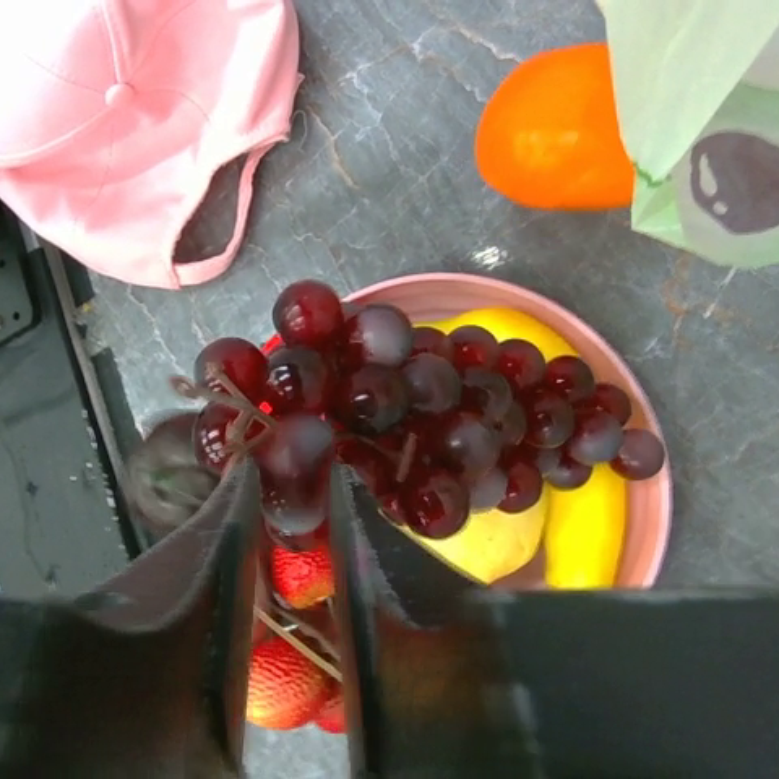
**Question:** How far to the left or right of where the gripper is pointing is the pink cap at pixel (107, 109) (millimeters)? Positive means right.
**Answer:** -100

**Question:** How much does the wrist need to advance for the fingertips to be even with the pink cap at pixel (107, 109) (millimeters)?
**Answer:** 251

**Question:** Does the pink plate at pixel (429, 296) lie on the left-hand or right-hand side of the gripper?
**Answer:** right

